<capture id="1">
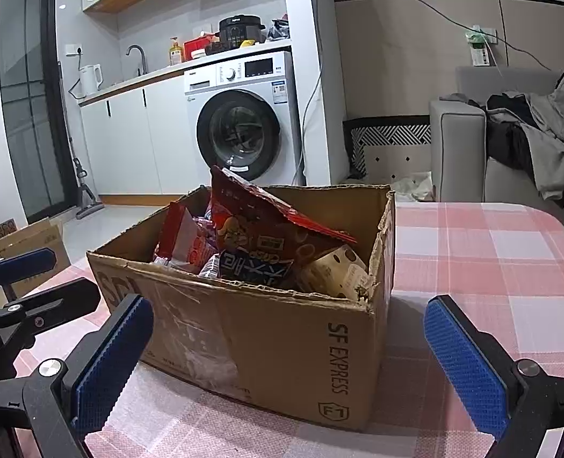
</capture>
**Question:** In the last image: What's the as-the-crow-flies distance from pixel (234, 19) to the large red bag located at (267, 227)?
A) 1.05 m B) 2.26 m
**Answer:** B

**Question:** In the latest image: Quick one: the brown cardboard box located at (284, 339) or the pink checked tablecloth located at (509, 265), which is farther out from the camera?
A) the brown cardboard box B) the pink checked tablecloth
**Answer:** B

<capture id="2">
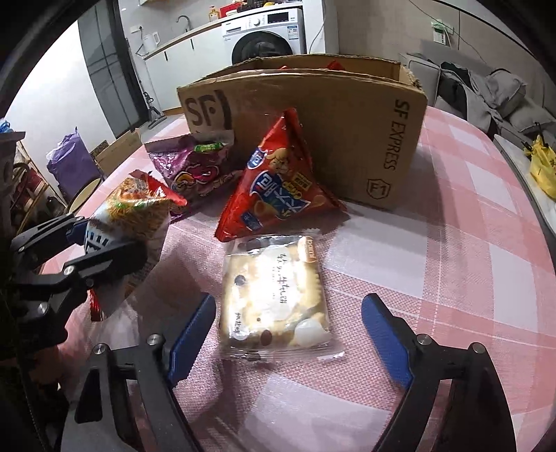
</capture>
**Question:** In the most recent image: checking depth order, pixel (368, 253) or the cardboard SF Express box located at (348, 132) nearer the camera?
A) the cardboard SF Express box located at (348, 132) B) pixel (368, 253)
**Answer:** A

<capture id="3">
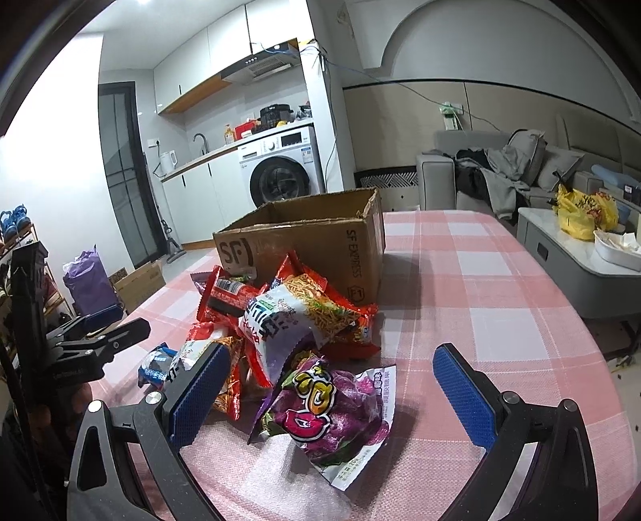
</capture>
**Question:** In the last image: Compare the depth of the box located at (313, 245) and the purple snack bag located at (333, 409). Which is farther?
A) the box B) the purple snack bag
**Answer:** A

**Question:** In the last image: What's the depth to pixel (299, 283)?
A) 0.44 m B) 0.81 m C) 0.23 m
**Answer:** C

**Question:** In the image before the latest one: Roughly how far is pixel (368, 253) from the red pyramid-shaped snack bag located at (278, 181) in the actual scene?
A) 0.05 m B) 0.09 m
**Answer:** B

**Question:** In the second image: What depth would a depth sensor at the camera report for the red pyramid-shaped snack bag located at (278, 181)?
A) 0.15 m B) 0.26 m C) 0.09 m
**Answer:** A

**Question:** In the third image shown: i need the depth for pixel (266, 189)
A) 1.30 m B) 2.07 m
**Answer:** B

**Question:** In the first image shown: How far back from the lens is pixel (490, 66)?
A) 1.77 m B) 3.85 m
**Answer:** A

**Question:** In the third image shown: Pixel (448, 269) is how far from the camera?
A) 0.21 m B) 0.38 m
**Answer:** B

